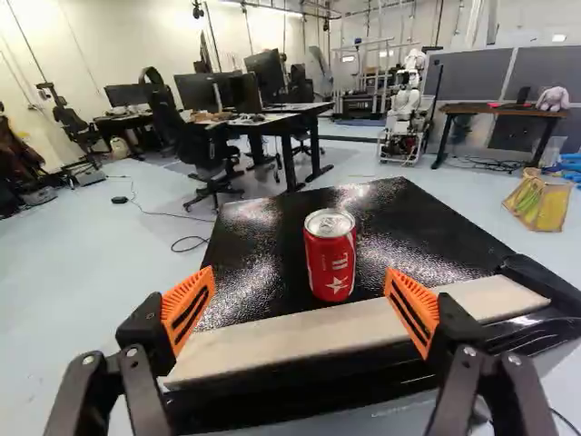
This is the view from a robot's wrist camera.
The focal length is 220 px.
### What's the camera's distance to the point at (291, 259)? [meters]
0.361 meters

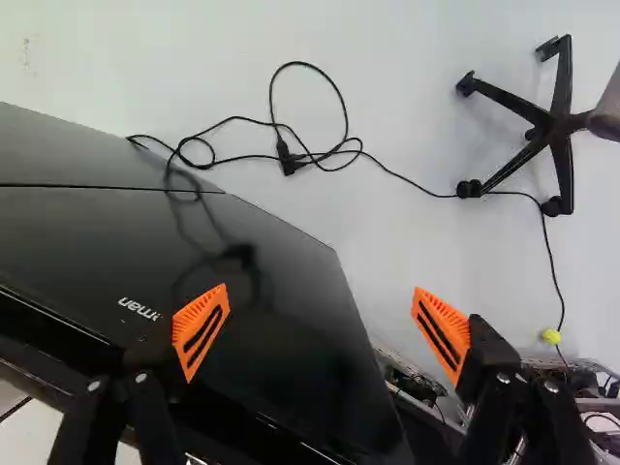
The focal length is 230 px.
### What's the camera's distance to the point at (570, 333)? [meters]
1.041 meters

